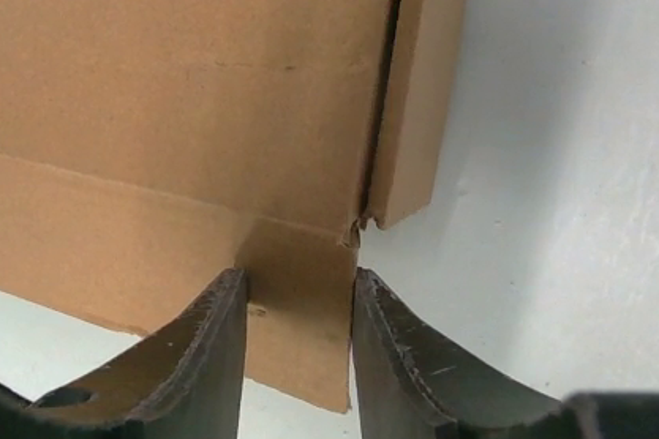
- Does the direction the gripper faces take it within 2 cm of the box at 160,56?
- no
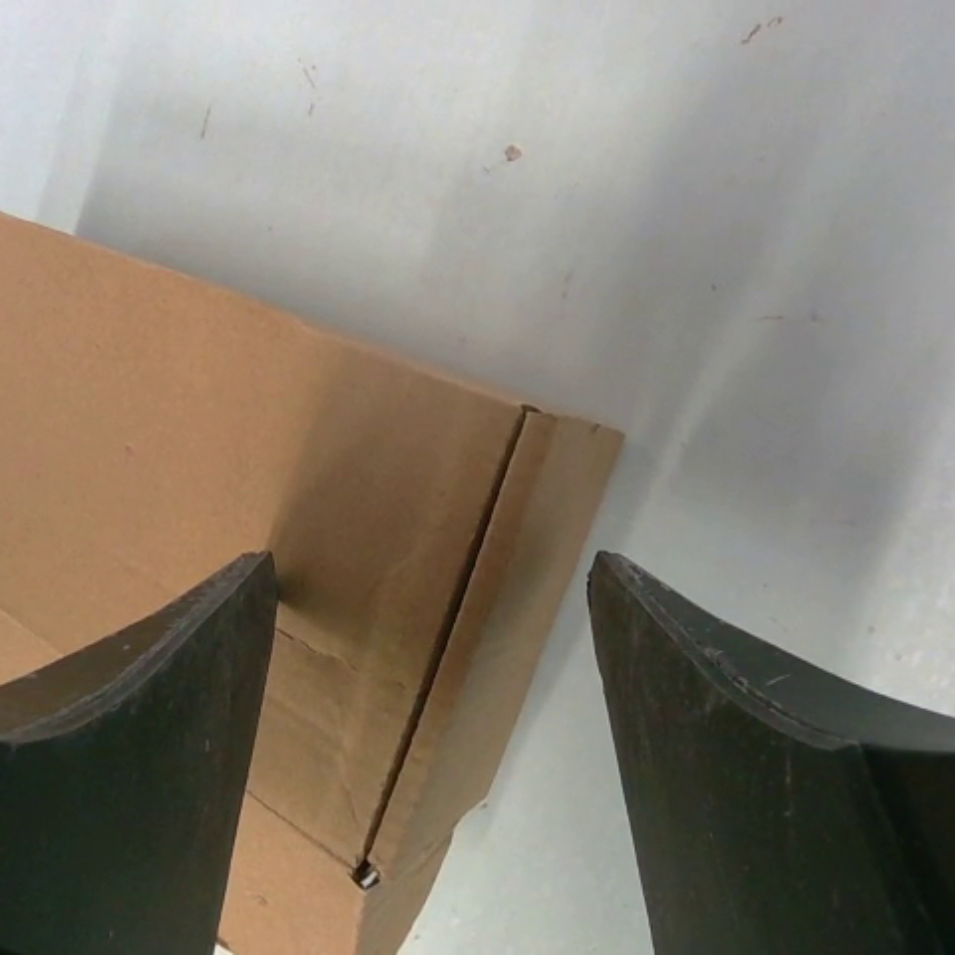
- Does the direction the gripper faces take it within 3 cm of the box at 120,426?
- no
